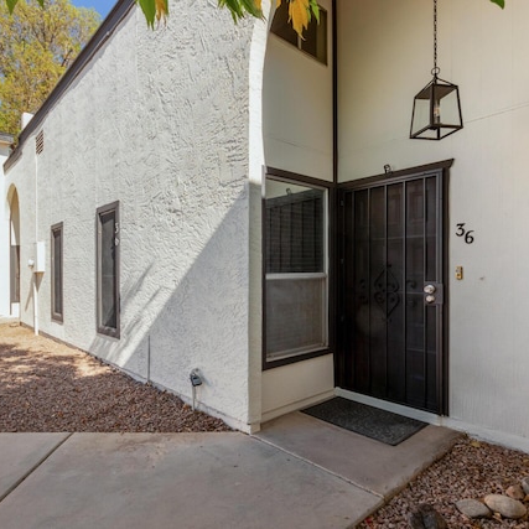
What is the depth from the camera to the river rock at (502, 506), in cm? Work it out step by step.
Edges: (483, 497), (526, 515)
Physical size across the line of sight ≈ 28.5 cm
Apparent size = sqrt((526 - 483)^2 + (515 - 497)^2) = 47 px
Focal length ≈ 380 px
Distance from the camera = focal length * physical size / apparent size = 380 * 28.5 / 47 = 230.4 cm
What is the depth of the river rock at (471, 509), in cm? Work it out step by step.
Edges: (458, 509), (489, 509)
Physical size across the line of sight ≈ 19.9 cm
Apparent size = 489 - 458 = 31 px
Distance from the camera = focal length * physical size / apparent size = 380 * 19.9 / 31 = 243.9 cm
